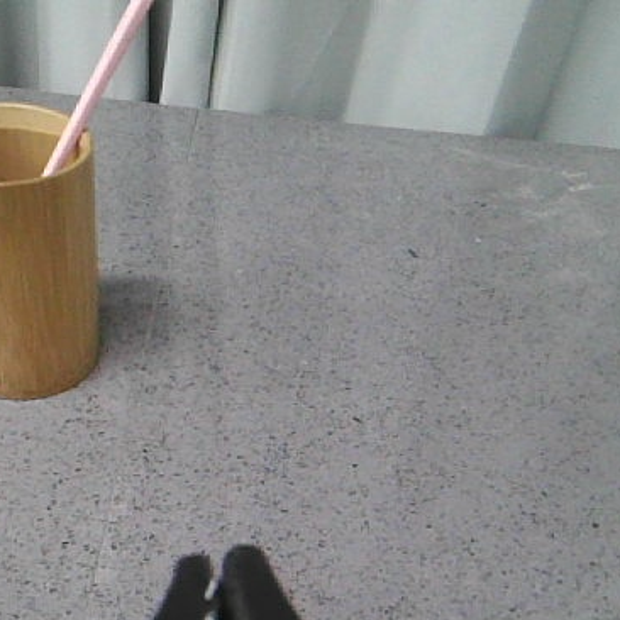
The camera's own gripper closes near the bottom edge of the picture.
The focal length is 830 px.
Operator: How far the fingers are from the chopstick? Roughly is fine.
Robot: About 324 millimeters.
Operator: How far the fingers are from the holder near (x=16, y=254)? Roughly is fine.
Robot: About 290 millimeters.
